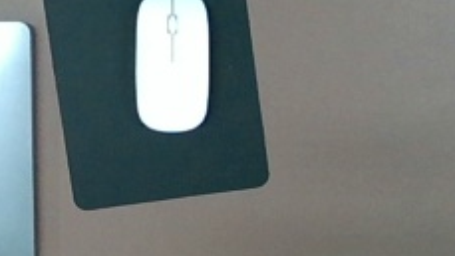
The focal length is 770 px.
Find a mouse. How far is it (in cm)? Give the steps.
Pixel: (171, 38)
Endpoints: (136, 61), (209, 61)
Span in the image = 209 - 136 = 73 px
Actual span ~ 5.8 cm
Depth = focal length * actual span / span in the image = 770 * 5.8 / 73 = 61.2 cm
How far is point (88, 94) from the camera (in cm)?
63.8
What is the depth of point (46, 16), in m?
0.633
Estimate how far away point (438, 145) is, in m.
0.636
